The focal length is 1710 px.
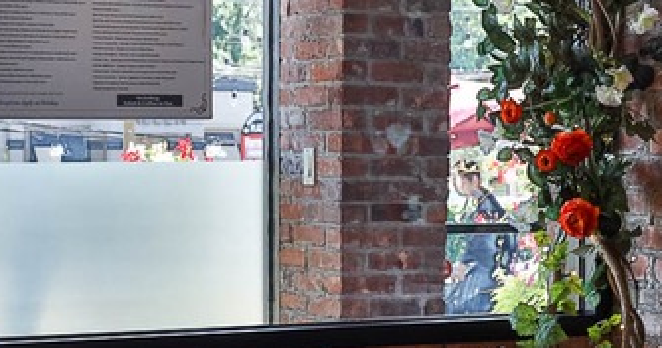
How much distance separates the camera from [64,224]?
364 centimetres

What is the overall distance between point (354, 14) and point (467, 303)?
73cm

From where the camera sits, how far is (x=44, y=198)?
362 cm

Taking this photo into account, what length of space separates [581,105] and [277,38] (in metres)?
0.72

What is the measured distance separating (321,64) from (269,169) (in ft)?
0.90

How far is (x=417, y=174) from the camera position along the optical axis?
161 inches

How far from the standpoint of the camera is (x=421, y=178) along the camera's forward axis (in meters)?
4.09

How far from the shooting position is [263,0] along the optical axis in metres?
3.91

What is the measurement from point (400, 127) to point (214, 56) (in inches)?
20.4

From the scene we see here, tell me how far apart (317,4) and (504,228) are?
705mm

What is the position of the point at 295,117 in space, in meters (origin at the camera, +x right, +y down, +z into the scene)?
(-0.08, -0.13, 3.95)

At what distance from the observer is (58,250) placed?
3.62 metres

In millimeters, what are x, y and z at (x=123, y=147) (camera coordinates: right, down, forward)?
(-450, -58, 3706)

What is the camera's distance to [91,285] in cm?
364

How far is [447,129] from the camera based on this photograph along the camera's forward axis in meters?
4.10

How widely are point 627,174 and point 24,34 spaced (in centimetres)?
141

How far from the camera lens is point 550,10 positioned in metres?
3.83

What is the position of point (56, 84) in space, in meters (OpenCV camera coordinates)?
(-0.58, -0.19, 3.64)
